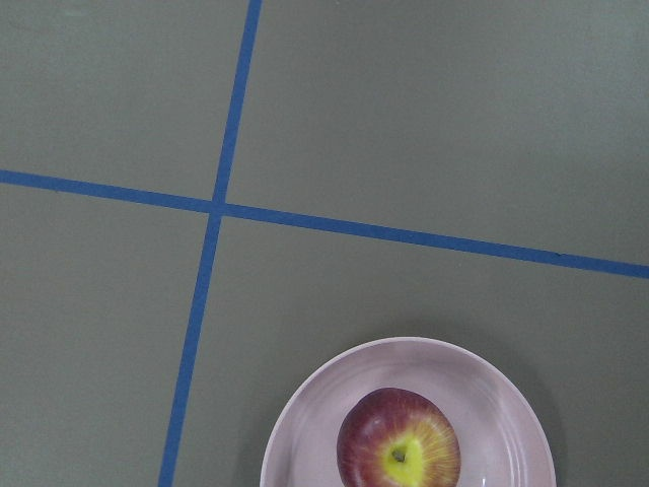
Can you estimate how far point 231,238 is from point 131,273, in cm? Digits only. 7.9
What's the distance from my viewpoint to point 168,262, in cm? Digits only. 35.8
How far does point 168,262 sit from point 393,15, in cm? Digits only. 27.1
